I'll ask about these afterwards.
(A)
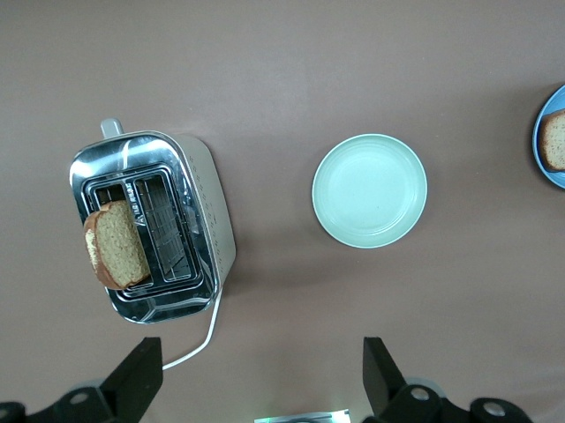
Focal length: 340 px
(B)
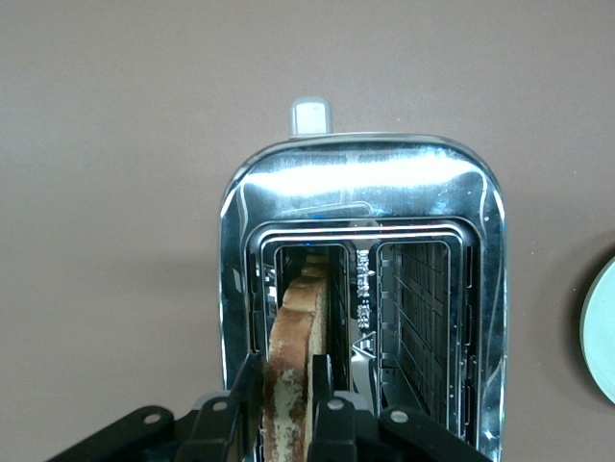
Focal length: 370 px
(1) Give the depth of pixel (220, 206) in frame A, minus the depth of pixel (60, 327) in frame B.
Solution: 16.2 cm
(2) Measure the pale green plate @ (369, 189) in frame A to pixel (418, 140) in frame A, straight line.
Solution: 11.9 cm
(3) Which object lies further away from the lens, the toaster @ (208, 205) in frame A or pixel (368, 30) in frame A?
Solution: pixel (368, 30) in frame A
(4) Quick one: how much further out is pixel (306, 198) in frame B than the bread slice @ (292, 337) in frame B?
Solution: 3.0 cm
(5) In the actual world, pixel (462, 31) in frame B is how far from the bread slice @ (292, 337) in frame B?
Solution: 34.0 cm
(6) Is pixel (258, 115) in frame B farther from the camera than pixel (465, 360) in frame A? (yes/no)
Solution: no
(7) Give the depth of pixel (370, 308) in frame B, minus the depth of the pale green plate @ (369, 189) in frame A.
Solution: -41.4 cm
